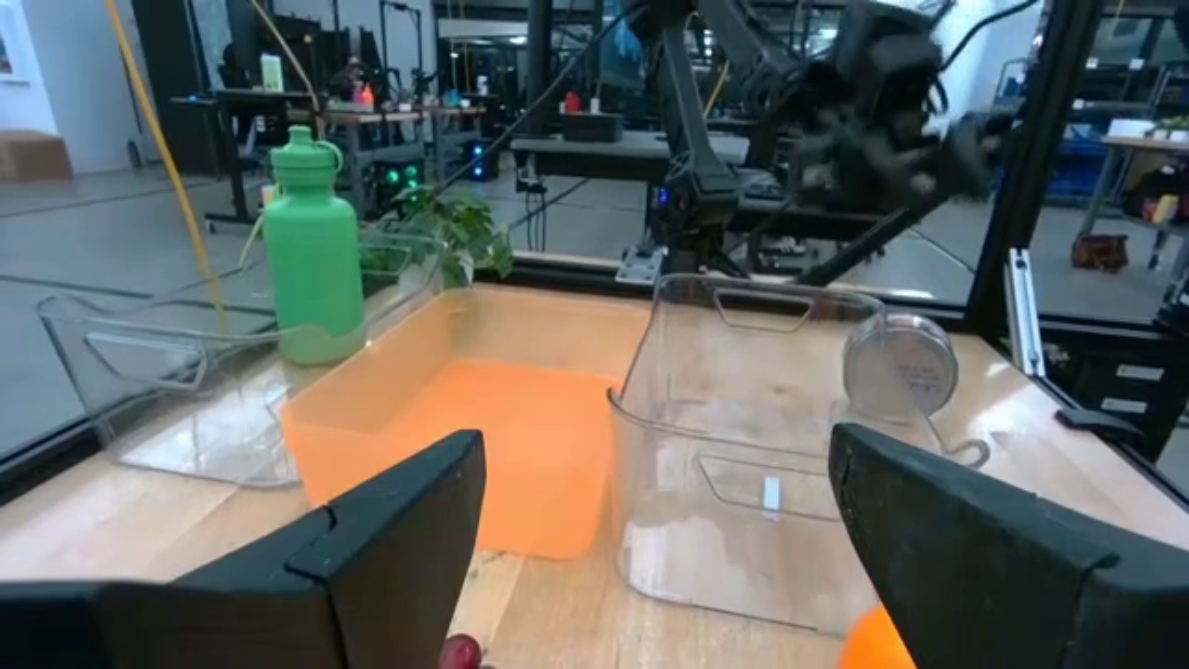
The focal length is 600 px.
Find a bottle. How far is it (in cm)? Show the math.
Position in the image: (311, 223)
Endpoints: (302, 126), (320, 363)
Size in the image = √((320 − 302)² + (363 − 126)²) = 238 px
True size ≈ 19.7 cm
Depth = focal length × true size ÷ size in the image = 600 × 19.7 ÷ 238 = 49.7 cm
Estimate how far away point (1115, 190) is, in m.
3.75
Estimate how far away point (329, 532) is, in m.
0.07
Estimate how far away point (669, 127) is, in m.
0.71
